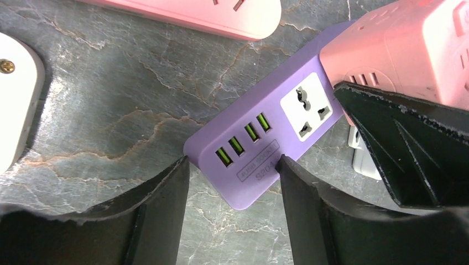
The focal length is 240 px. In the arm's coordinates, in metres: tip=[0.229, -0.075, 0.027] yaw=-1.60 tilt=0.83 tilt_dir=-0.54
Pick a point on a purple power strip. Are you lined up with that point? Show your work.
Purple power strip: at (241, 180)
Going straight down, the gripper lands at: (235, 162)
Error right in the image ≈ -0.002 m
Error up in the image ≈ -0.007 m
Image right, in the arm's axes = (cos(yaw), sin(yaw)) = (cos(-1.60), sin(-1.60)) = (-0.029, -1.000)
Image up, in the arm's axes = (-sin(yaw), cos(yaw)) = (1.000, -0.029)
Move = error right × image right + error up × image up = -0.002 × (-0.029, -1.000) + (-0.007) × (1.000, -0.029) = (-0.007, 0.002) m
New position = tip + move = (0.229, -0.075) + (-0.007, 0.002) = (0.222, -0.073) m
Distance to move = √((-0.007)² + 0.002²) = 0.007 m
Lined up (within 0.02 m)? 0.007 < 0.02, so yes
